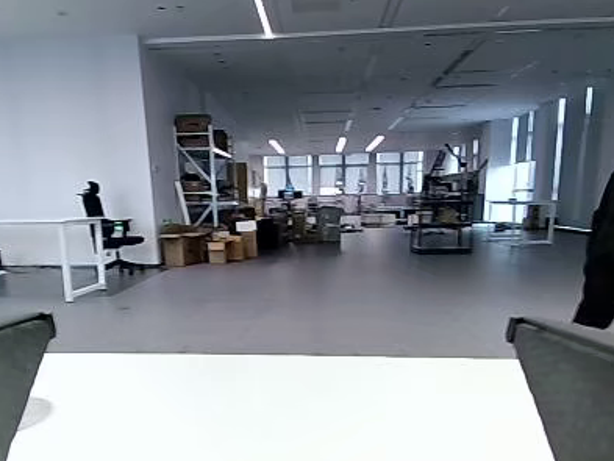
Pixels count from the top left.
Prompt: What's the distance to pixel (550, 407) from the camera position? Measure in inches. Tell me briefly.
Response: The distance between the lens and pixel (550, 407) is 3.3 inches.

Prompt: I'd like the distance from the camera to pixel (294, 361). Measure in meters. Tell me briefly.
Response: Pixel (294, 361) is at a depth of 0.420 meters.

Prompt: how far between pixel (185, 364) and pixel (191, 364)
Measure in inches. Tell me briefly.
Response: Between pixel (185, 364) and pixel (191, 364), the distance is 0.2 inches.

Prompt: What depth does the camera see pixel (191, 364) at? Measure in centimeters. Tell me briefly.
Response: Measured from the camera, pixel (191, 364) is 41.9 centimeters away.

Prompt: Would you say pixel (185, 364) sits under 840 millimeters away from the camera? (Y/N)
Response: Y

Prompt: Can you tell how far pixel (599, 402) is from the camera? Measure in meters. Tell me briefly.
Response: The z-distance from the camera to pixel (599, 402) is 0.070 meters.

